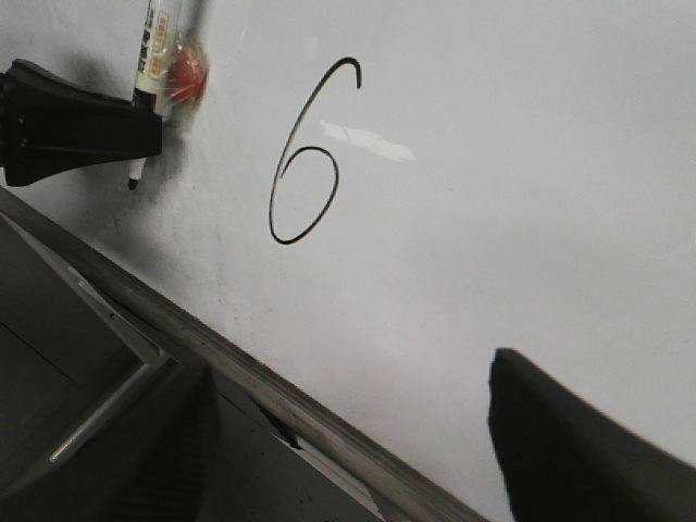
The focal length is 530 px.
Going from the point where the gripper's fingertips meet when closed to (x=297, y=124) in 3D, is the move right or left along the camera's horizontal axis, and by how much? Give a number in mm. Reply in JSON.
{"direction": "left", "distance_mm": 27}

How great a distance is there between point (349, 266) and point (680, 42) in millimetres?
148

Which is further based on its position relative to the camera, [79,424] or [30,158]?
[79,424]

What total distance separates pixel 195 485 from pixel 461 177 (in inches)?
5.87

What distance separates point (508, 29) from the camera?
192mm

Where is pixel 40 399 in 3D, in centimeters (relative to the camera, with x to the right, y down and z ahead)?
(-76.3, 36.7, 131.5)

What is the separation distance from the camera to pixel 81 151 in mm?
277

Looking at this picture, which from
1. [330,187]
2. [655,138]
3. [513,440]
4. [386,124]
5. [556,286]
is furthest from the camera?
[330,187]

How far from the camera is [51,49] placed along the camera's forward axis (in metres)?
0.392

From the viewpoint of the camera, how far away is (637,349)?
17.6cm

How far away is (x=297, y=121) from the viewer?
257mm

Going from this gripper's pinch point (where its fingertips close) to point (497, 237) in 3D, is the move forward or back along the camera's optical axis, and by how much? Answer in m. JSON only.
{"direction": "forward", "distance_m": 0.084}

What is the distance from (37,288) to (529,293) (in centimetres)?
124.6

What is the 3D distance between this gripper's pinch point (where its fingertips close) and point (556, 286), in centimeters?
10.4

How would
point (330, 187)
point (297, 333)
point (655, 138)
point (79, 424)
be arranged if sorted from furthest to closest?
point (79, 424)
point (297, 333)
point (330, 187)
point (655, 138)

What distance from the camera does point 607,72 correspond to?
174mm

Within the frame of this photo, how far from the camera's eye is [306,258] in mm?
262

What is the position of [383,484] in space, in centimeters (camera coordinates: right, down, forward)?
(1.4, 10.5, 23.9)

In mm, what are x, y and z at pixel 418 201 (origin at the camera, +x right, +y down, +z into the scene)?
(27, -20, 221)

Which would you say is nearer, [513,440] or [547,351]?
[513,440]

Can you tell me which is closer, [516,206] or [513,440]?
[513,440]

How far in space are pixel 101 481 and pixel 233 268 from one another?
0.750 ft

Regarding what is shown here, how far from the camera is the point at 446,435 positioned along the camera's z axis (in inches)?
8.87

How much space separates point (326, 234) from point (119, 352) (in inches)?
52.05

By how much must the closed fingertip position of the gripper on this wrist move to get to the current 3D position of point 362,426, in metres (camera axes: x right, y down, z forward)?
(0.004, 0.051, 0.131)

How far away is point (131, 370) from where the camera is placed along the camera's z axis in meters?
1.404

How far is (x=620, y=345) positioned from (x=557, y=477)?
11.3cm
